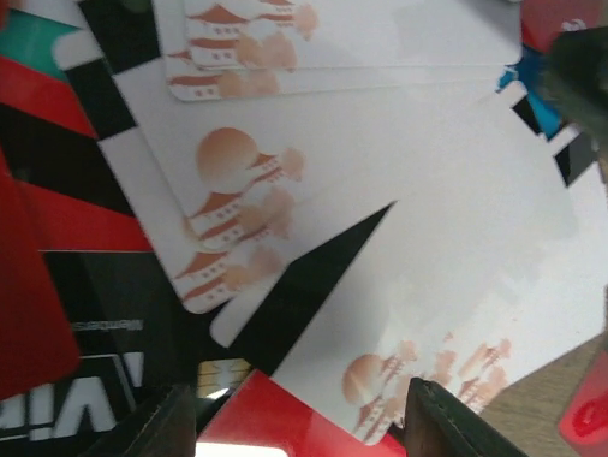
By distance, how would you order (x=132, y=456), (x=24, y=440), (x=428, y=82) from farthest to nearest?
(x=428, y=82) > (x=24, y=440) > (x=132, y=456)

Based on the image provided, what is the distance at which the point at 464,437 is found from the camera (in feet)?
0.220

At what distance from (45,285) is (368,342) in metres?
0.073

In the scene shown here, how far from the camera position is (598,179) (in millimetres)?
156

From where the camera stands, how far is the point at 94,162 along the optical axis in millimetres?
83

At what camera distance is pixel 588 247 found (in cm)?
15.9

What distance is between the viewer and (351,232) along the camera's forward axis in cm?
10.9

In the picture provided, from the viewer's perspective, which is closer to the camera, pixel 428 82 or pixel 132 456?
pixel 132 456

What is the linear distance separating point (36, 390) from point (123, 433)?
1.02 inches

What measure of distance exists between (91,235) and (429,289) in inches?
3.26

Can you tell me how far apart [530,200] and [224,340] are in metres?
0.098

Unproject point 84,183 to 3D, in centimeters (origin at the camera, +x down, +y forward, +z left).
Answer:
(-0.8, 8.2, 3.9)

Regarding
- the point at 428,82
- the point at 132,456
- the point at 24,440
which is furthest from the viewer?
the point at 428,82

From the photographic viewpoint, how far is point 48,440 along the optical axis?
0.085m

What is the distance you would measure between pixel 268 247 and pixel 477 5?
3.10 inches

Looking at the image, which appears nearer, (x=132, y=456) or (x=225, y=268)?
(x=132, y=456)

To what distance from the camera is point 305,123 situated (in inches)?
3.95

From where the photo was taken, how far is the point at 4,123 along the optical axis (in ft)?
0.248

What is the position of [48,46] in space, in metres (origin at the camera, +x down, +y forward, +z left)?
(-0.030, 0.077, 0.042)

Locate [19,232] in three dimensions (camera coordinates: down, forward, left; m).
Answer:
(0.001, 0.078, 0.048)

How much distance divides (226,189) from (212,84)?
0.066 feet

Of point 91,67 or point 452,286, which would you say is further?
point 452,286

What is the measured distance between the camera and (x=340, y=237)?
0.108m
